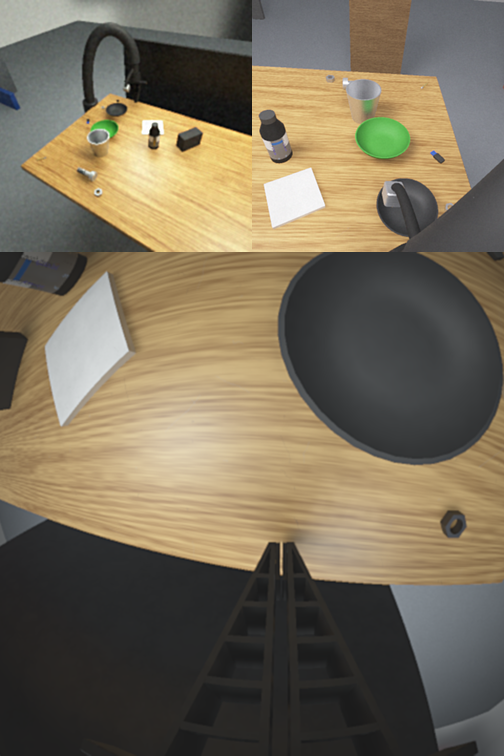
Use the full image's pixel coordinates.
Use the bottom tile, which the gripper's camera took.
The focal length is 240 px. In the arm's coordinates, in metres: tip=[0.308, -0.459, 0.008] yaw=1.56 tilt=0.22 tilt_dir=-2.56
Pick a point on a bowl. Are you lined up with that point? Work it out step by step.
Bowl: at (392, 354)
Spot straight below the gripper: (283, 541)
Offset right in the image ≈ 0.059 m
Offset up in the image ≈ 0.113 m
Image right, in the arm's axes = (cos(yaw), sin(yaw)) = (cos(1.56), sin(1.56)) = (0.011, 1.000)
Image up, in the arm's axes = (-sin(yaw), cos(yaw)) = (-1.000, 0.011)
Move = offset right * image right + offset up * image up = 0.059 * (0.011, 1.000) + 0.113 * (-1.000, 0.011) = (-0.112, 0.060) m
Target = tip + move = (0.308, -0.459) + (-0.112, 0.060) = (0.196, -0.399) m
Length of the move = sqrt((-0.112)^2 + 0.060^2) = 0.127 m
Lined up (within 0.02 m)? 0.127 >= 0.02, so no
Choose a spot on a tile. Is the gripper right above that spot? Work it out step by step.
Tile: at (87, 347)
Spot straight below the gripper: (283, 541)
Offset right in the image ≈ -0.146 m
Offset up in the image ≈ 0.147 m
Image right, in the arm's axes = (cos(yaw), sin(yaw)) = (cos(1.56), sin(1.56)) = (0.011, 1.000)
Image up, in the arm's axes = (-sin(yaw), cos(yaw)) = (-1.000, 0.011)
Move = offset right * image right + offset up * image up = -0.146 * (0.011, 1.000) + 0.147 * (-1.000, 0.011) = (-0.149, -0.144) m
Target = tip + move = (0.308, -0.459) + (-0.149, -0.144) = (0.159, -0.603) m
Length of the move = sqrt((-0.149)^2 + (-0.144)^2) = 0.207 m
Lined up (within 0.02 m)? 0.207 >= 0.02, so no
